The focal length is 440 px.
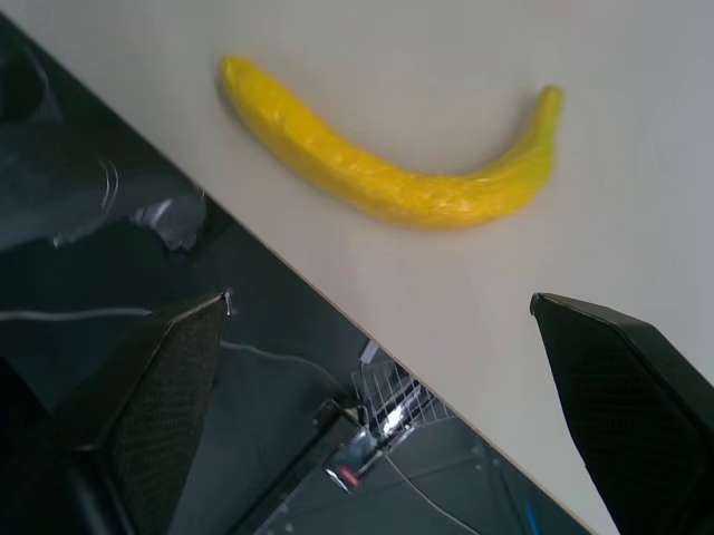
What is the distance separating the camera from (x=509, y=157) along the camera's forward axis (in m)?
0.196

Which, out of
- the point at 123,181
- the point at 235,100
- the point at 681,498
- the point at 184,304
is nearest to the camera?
the point at 681,498

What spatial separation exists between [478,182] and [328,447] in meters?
0.845

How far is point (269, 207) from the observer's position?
0.210 meters

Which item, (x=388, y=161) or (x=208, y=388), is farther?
(x=388, y=161)

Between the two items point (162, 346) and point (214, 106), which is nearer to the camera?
point (162, 346)

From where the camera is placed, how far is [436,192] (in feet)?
0.603

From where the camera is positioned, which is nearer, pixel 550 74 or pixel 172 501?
pixel 172 501

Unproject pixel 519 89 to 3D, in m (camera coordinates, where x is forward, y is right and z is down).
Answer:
(0.223, 0.086, -0.091)

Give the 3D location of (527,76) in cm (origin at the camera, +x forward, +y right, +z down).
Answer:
(22.4, 9.0, -9.8)

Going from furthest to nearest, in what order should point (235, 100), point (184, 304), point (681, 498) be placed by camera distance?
point (235, 100)
point (184, 304)
point (681, 498)

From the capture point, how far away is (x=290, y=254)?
0.680ft

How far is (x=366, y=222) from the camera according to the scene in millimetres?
211

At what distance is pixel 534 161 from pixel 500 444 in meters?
0.130

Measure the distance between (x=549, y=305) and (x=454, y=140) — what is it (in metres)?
0.140

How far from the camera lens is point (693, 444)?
0.058m

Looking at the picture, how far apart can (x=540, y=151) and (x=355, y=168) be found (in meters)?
0.084

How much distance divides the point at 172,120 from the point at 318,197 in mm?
79

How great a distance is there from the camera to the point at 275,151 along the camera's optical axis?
20.3cm

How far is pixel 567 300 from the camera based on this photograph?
9.6cm

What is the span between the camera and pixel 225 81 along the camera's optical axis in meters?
0.188

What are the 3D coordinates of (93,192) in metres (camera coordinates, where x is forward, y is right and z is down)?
(0.386, -0.229, -0.066)

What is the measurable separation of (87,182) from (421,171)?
12.31 inches
